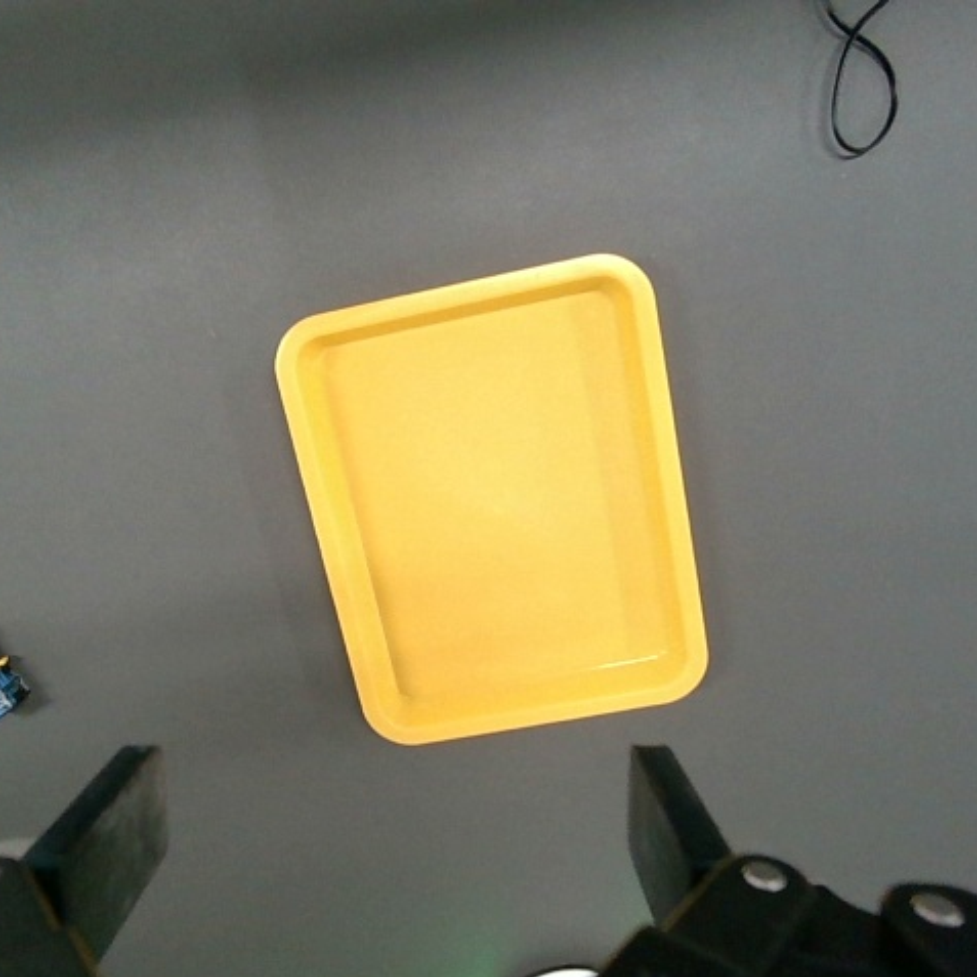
Tell me the distance between the camera and the yellow tray. In cm, please. Answer in JSON. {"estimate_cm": 59.8}
is the yellow tray over 14 cm wide
Answer in JSON. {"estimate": true}
